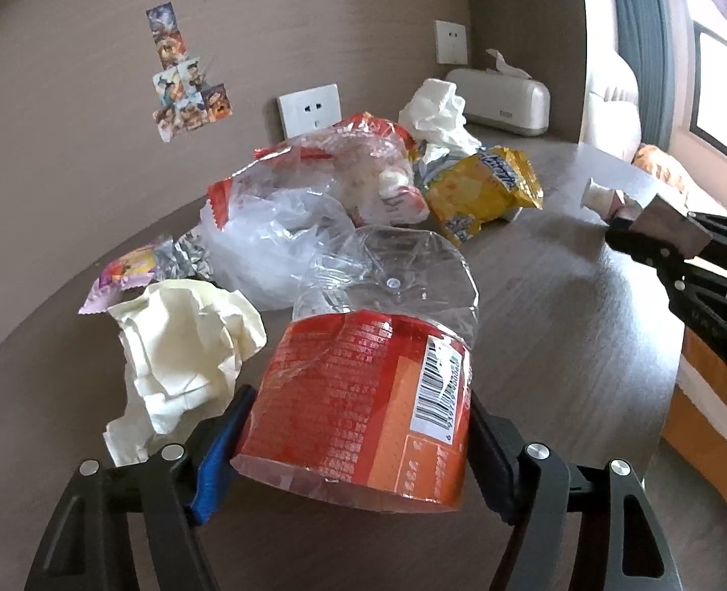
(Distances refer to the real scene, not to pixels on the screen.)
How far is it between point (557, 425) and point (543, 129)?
1.595ft

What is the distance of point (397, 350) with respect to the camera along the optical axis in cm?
8.8

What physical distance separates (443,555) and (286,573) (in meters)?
0.057

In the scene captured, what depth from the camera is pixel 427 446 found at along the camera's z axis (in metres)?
0.074

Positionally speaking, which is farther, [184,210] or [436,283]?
[184,210]

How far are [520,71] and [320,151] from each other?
0.406m

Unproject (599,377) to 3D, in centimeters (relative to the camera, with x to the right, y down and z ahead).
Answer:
(11.9, 3.9, 12.1)

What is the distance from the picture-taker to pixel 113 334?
0.574 ft

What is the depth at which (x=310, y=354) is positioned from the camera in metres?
0.089

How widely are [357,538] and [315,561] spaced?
18 mm

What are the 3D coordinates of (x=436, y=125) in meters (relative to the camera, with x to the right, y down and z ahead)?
(0.062, -0.142, 0.231)

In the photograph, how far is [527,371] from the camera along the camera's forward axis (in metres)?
0.131

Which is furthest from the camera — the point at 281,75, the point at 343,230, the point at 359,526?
the point at 281,75

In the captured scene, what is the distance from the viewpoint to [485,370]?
0.134 m

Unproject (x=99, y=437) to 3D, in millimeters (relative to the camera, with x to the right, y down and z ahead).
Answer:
(-148, 78, 116)

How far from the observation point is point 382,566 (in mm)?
79

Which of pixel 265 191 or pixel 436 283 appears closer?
pixel 436 283

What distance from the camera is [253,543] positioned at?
86 mm

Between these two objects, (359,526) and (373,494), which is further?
(359,526)

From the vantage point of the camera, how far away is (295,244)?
6.25 inches

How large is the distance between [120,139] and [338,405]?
0.337m

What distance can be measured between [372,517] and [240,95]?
15.16 inches

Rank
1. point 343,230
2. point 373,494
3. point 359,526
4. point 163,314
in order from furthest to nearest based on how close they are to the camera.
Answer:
point 343,230 > point 163,314 > point 359,526 > point 373,494
